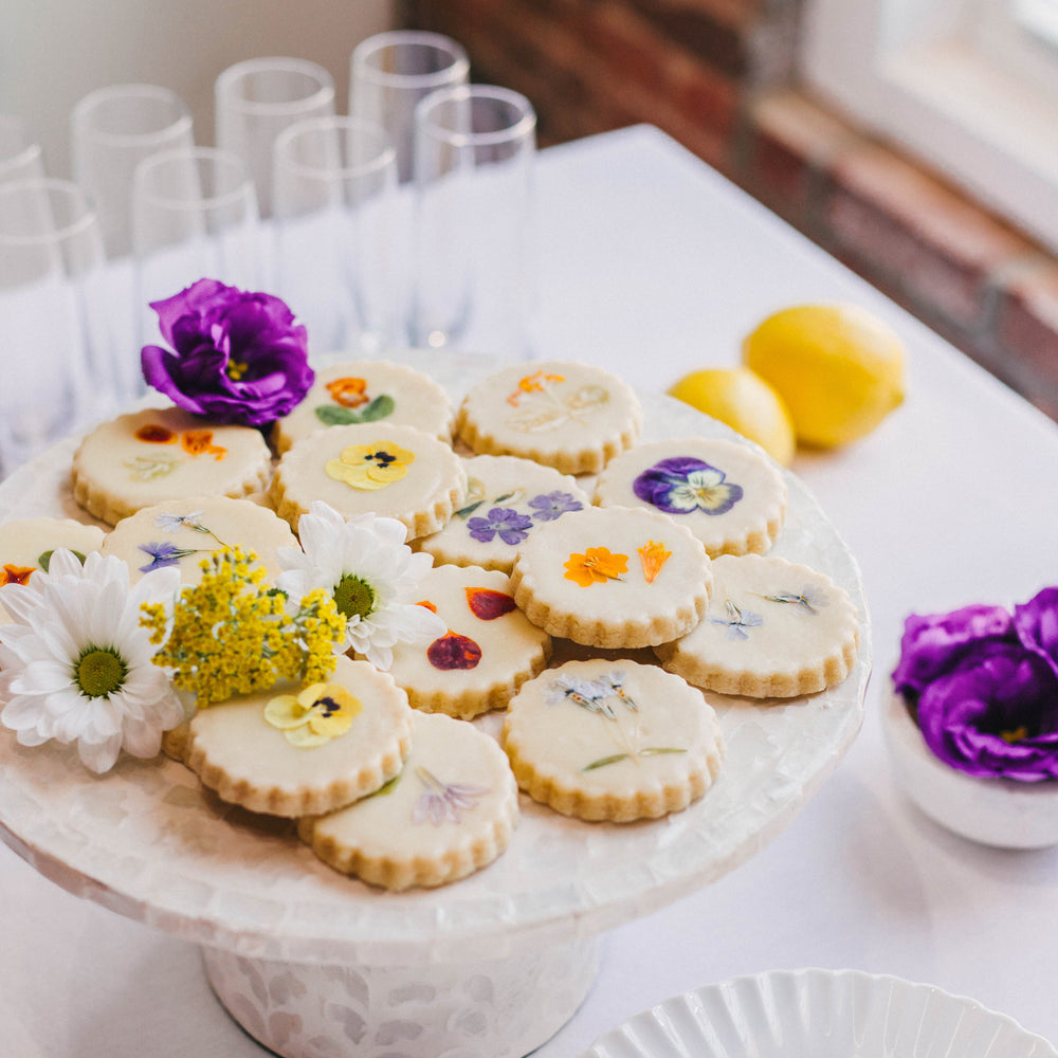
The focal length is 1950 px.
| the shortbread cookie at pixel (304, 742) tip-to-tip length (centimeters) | 7 |
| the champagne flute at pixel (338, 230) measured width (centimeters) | 5 |
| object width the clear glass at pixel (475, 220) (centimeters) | 5 |
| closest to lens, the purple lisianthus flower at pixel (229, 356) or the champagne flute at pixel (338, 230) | purple lisianthus flower |
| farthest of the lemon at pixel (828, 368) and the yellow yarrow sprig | lemon |
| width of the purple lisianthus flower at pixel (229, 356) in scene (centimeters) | 6 |
